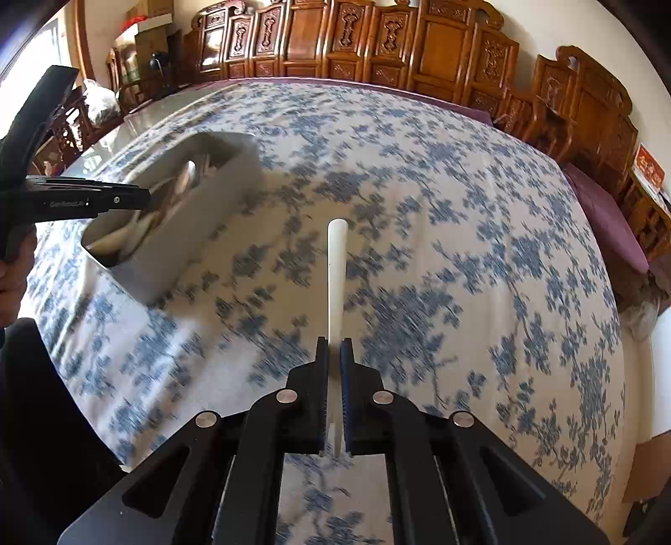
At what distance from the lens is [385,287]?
0.663 ft

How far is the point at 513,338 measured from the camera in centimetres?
17.8

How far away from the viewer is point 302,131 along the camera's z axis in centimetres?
35.3

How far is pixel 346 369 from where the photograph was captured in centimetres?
9.7

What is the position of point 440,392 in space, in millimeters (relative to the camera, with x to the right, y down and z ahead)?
(73, 76, 156)

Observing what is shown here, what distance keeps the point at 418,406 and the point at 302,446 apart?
0.376 feet

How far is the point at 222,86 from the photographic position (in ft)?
1.962

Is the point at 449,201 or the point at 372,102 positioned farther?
the point at 372,102

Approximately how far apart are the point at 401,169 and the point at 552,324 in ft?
0.836

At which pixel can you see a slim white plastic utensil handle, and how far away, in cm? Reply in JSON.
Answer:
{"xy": [336, 268], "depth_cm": 14.7}

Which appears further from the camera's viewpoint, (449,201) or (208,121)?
(208,121)

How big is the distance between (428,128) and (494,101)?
0.863 m

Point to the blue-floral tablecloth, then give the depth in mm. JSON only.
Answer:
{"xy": [461, 209], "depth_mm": 263}

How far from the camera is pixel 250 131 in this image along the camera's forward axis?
0.359 meters

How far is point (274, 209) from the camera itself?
0.818 ft

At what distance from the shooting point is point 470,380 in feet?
0.526

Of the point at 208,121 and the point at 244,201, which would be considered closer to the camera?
the point at 244,201

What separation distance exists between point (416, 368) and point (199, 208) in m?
0.217

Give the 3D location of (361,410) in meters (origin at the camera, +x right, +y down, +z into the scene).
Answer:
(0.009, 0.040, 0.074)
